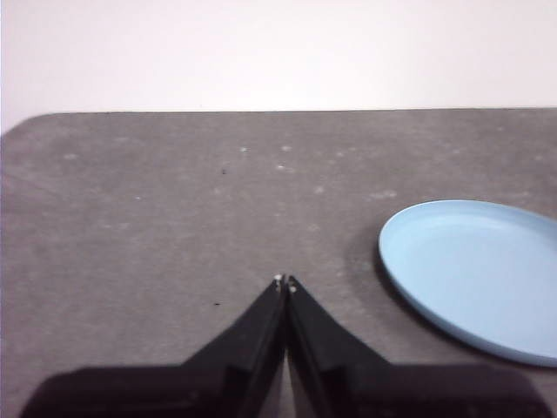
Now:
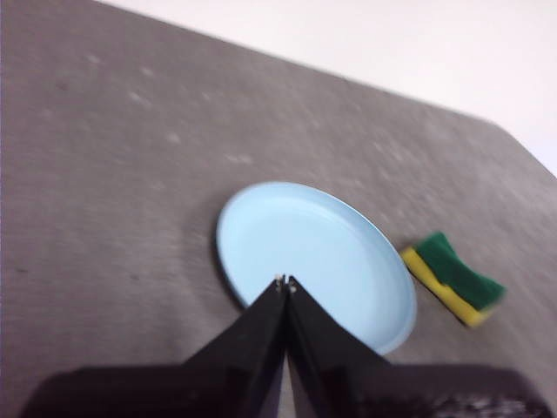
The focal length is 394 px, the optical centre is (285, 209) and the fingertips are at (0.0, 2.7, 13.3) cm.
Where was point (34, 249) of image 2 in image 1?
[223, 286]
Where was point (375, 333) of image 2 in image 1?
out of view
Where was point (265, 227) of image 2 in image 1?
[428, 245]
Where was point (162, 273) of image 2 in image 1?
[334, 297]
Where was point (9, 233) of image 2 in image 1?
[202, 277]
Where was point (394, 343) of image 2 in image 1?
out of view
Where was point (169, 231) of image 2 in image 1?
[332, 261]
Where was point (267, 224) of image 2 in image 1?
[429, 242]
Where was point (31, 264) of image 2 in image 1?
[223, 297]
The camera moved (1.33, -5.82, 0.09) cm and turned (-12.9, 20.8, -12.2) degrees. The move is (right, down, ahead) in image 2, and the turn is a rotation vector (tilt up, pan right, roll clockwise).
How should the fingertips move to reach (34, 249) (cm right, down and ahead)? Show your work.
Match in image 1: (223, 286)
Lens distortion: small
Corrected for the turn = (223, 286) rotated by (12.9, -20.8, 12.2) degrees = (55, 167)
Shift in y = 167 − 249 = -82 px
Pixels from centre = 167 − 209 = -42 px
Depth = (focal length × move down − pixels from centre × move ahead) ÷ shift = (394 × (-5.82) − (-42) × 0.09) ÷ (-82) = (-2293.08 − (-3.78)) ÷ (-82) = -2289.3 ÷ (-82) = 27.9 cm
Right of the camera ≈ -17.6 cm
Down from the camera ≈ 2.8 cm
Offset = (right, down, depth) − fingertips = (-17.6, 2.8, 27.9) − (0.0, 2.7, 13.3) = (-17.6, 0.1, 14.6) cm
Between the fingers? no
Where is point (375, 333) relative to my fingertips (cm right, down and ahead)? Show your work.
Match in image 1: out of view, so can't triangulate
Estimated depth ≈ 35.6 cm
Right of the camera = (x − centre x) × depth ÷ focal length = (375 − 285) × 35.6 ÷ 394 = 8.1 cm
Down from the camera = (y − centre y) × depth ÷ focal length = (333 − 209) × 35.6 ÷ 394 = 11.2 cm
Offset = (right, down, depth) − fingertips = (8.1, 11.2, 35.6) − (0.0, 2.7, 13.3) = (8.1, 8.5, 22.3) cm
Between the fingers? no
